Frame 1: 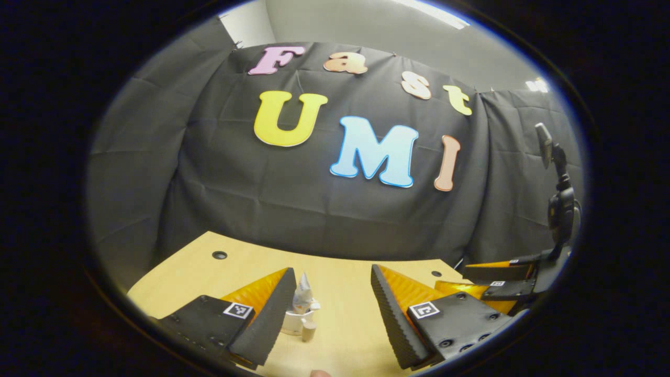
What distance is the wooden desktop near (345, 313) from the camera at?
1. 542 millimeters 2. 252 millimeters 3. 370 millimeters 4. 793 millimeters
3

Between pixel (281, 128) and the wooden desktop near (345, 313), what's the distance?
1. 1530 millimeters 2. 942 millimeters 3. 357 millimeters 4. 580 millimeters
2

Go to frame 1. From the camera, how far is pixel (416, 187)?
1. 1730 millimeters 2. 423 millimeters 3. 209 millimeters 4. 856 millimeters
4

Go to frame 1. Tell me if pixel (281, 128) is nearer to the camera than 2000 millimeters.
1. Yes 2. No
1

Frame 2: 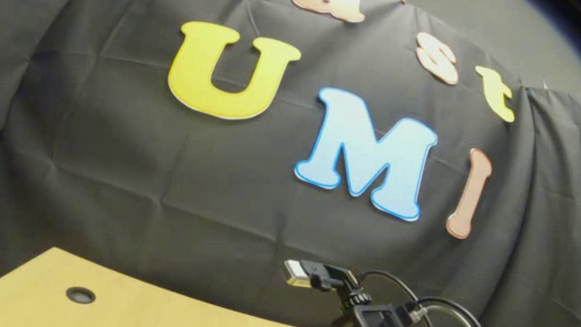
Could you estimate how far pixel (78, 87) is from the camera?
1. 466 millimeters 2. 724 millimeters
2

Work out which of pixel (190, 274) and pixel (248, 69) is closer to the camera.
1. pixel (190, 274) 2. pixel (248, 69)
1

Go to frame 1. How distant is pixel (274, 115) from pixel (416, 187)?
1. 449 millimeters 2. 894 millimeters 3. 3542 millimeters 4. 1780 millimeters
2

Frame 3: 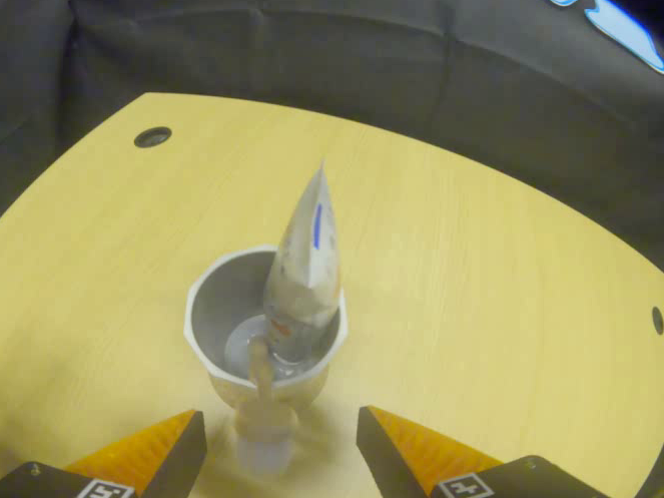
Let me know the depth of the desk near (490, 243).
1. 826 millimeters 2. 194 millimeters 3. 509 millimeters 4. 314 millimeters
4

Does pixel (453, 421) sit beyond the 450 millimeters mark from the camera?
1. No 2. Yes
1

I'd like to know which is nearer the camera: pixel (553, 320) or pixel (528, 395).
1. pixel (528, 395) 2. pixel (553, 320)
1

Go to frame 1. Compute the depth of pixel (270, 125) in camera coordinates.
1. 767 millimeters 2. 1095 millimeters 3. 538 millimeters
1

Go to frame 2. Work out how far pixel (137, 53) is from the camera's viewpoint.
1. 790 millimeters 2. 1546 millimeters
1

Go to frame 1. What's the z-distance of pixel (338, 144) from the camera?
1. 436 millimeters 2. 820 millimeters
2

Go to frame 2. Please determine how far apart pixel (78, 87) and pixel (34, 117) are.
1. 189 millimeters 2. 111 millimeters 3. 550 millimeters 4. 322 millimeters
1

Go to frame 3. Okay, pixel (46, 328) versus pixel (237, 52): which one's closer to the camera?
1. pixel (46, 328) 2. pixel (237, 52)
1

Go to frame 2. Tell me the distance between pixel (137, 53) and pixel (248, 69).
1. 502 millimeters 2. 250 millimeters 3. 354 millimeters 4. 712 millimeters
3

